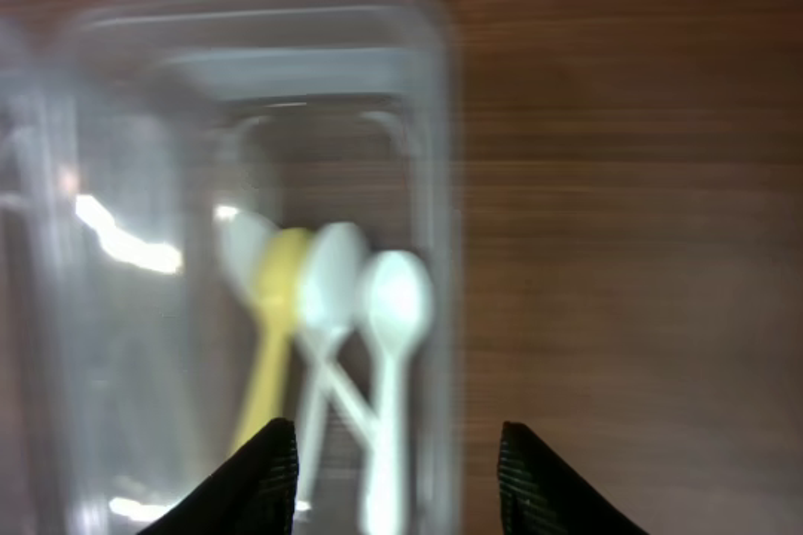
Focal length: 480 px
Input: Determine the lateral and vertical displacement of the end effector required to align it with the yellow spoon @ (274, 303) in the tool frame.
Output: Left: 0.066 m / down: 0.054 m.
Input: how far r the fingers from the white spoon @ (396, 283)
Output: ~0.157 m.
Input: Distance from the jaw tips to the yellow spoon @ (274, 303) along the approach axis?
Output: ~0.153 m.
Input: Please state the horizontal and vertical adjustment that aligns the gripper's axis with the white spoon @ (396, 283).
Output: Left: 0.001 m / down: 0.041 m.
